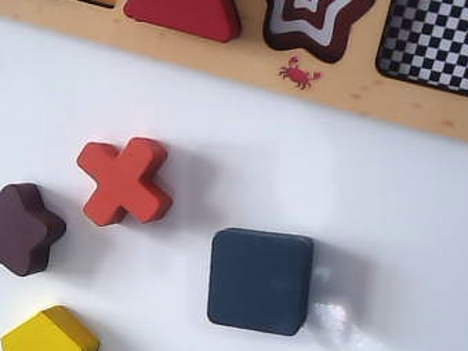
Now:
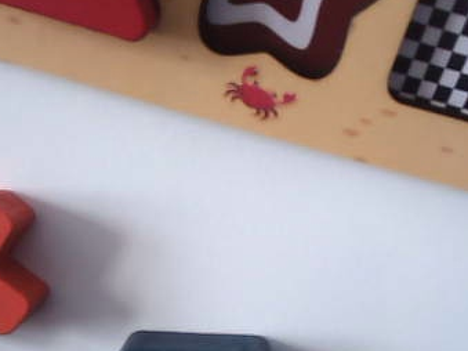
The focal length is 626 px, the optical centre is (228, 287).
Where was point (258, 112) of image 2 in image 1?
[299, 85]
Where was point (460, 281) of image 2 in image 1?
[436, 198]
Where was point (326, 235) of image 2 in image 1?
[345, 166]
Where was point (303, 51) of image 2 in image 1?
[326, 47]
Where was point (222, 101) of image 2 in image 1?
[277, 79]
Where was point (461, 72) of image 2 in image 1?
[424, 57]
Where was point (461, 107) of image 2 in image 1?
[427, 79]
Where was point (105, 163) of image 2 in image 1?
[209, 120]
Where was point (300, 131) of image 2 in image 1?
[325, 97]
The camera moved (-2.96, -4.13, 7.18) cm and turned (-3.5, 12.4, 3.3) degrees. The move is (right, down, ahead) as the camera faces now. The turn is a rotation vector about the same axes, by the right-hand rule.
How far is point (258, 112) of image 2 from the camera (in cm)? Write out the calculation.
Same point in image 1: (299, 85)
Lens distortion: small
Without the rotation = (299, 85) rotated by (3.5, -12.4, -3.3) degrees = (150, 42)
Parallax in x = 150 − 258 = -108 px
Pixels from centre = 150 − 228 = -78 px
Depth = (focal length × move right − pixels from centre × move ahead) ÷ parallax = (626 × (-2.96) − (-78) × 7.18) ÷ (-108) = (-1852.96 − (-560.04)) ÷ (-108) = -1292.92 ÷ (-108) = 12.0 cm
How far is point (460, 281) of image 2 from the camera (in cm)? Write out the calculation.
Same point in image 1: (436, 198)
Lens distortion: small
Without the rotation = (436, 198) rotated by (3.5, -12.4, -3.3) degrees = (289, 156)
Parallax in x = 289 − 460 = -171 px
Pixels from centre = 289 − 228 = 61 px
Depth = (focal length × move right − pixels from centre × move ahead) ÷ parallax = (626 × (-2.96) − 61 × 7.18) ÷ (-171) = (-1852.96 − 437.98) ÷ (-171) = -2290.94 ÷ (-171) = 13.4 cm
